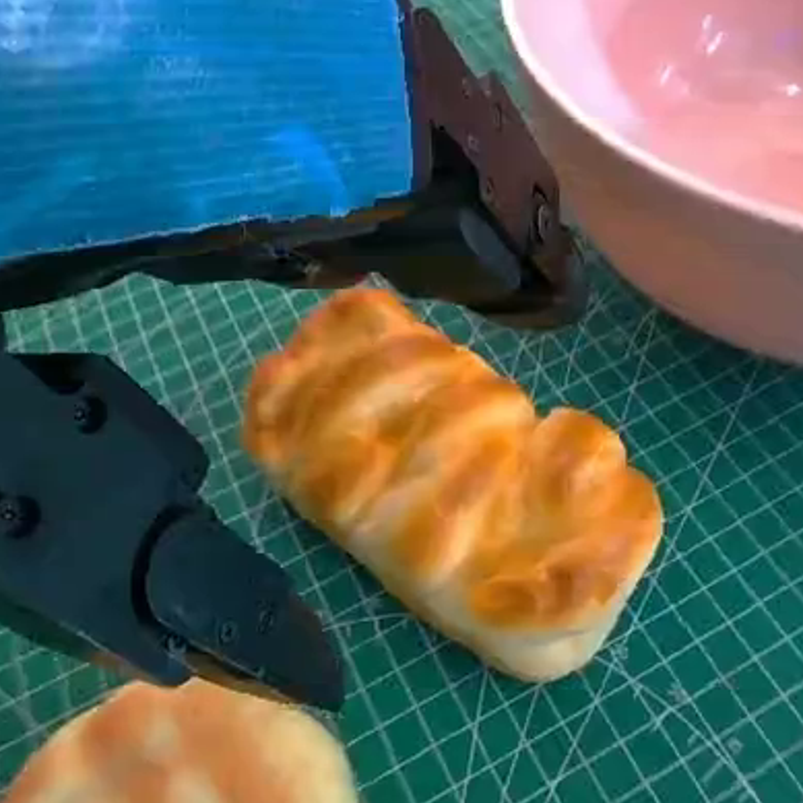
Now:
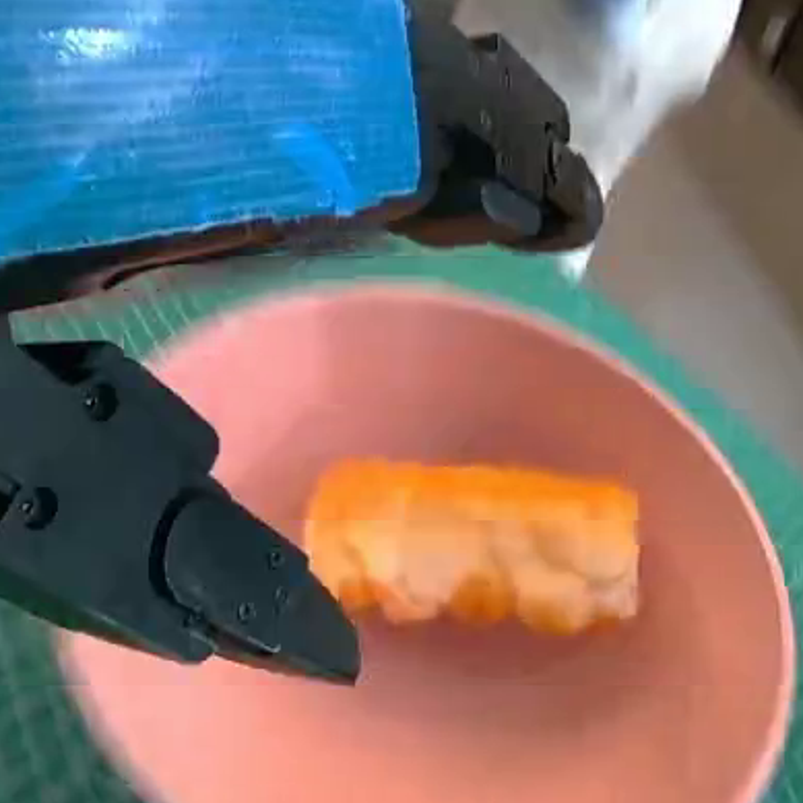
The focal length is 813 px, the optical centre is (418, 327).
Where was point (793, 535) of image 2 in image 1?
out of view
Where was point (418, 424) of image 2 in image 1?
out of view
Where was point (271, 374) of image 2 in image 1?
out of view
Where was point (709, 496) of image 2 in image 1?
out of view
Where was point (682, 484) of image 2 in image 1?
out of view
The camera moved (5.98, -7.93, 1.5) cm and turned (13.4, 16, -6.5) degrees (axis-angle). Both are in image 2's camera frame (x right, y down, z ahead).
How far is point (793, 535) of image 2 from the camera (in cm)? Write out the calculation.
Match in image 1: out of view, so can't triangulate
Depth by eye ≈ 37.3 cm
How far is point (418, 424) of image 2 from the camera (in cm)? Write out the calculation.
Match in image 1: out of view, so can't triangulate
Depth by eye ≈ 31.5 cm
